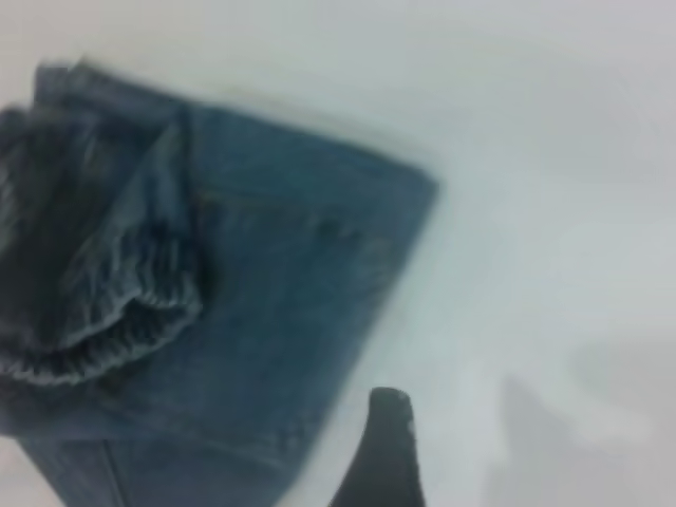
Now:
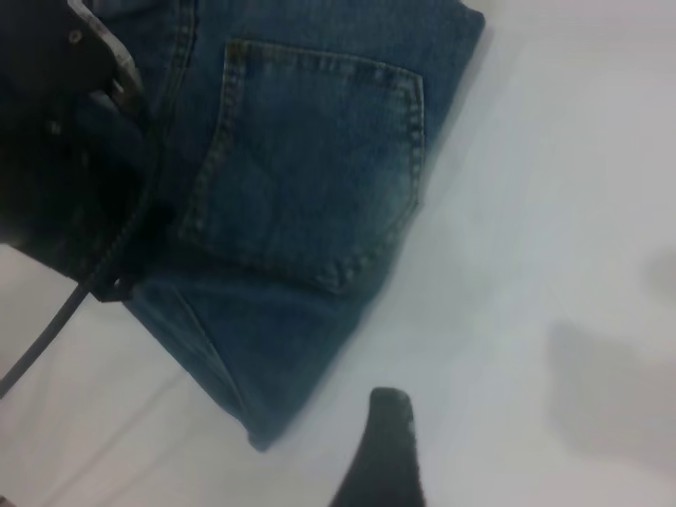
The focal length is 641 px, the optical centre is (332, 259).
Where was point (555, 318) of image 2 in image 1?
[499, 487]
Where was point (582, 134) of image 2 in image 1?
[512, 291]
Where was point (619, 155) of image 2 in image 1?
[550, 313]
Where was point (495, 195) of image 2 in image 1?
[430, 353]
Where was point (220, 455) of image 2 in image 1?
out of view
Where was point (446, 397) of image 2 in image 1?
out of view
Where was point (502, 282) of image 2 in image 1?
[441, 447]
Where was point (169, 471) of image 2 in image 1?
out of view
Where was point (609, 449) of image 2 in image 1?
out of view
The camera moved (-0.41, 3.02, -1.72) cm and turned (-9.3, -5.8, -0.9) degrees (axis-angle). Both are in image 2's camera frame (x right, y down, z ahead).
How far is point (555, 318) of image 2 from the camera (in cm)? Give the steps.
In image 1: (499, 487)
Lens distortion: small
Corrected for the turn = (499, 487) rotated by (9.3, 5.8, 0.9) degrees = (559, 383)
Disparity in y = 383 - 318 = 65 px
Pixels from centre = 383 - 259 = 124 px
Depth = (focal length * move down - pixels from centre * move ahead) / disparity = (641 * 3.02 - 124 * (-1.72)) / 65 = (1935.82 - (-213.28)) / 65 = 2149.1 / 65 = 33.1 cm
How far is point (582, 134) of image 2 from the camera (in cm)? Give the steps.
In image 1: (512, 291)
Lens distortion: small
Corrected for the turn = (512, 291) rotated by (9.3, 5.8, 0.9) degrees = (586, 189)
Disparity in y = 189 - 134 = 55 px
Pixels from centre = 189 - 259 = -70 px
Depth = (focal length * move down - pixels from centre * move ahead) / disparity = (641 * 3.02 - (-70) * (-1.72)) / 55 = (1935.82 - 120.4) / 55 = 1815.42 / 55 = 33.0 cm
